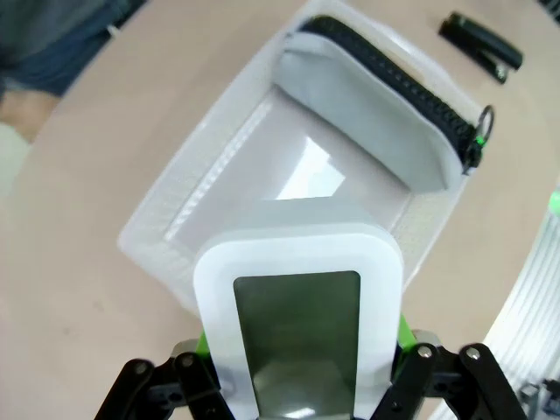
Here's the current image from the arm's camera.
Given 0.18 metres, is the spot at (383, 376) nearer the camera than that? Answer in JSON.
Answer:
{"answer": true}
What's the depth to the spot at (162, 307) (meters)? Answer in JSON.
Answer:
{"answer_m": 0.297}
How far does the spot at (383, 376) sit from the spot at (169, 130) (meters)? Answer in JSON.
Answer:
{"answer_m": 0.296}
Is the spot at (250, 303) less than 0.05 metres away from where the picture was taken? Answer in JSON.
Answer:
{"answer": false}
